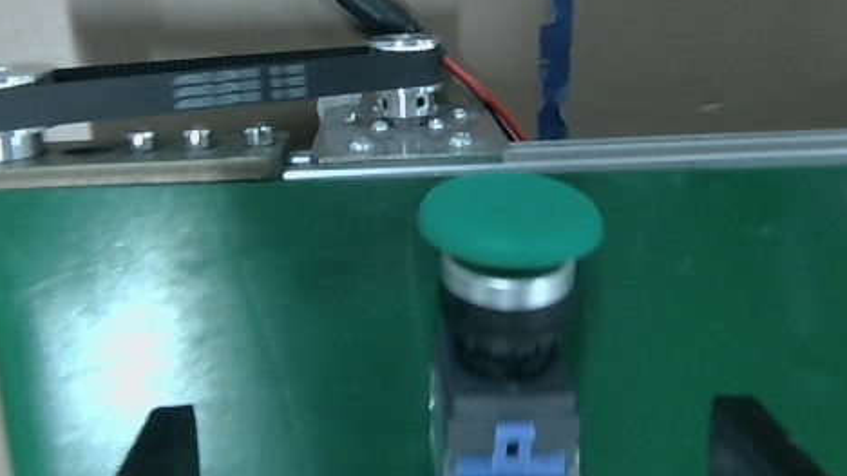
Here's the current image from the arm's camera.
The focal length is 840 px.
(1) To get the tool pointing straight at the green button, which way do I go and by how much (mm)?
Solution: 17 millimeters to the right, then 30 millimeters up
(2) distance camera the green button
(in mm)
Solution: Around 191 millimeters
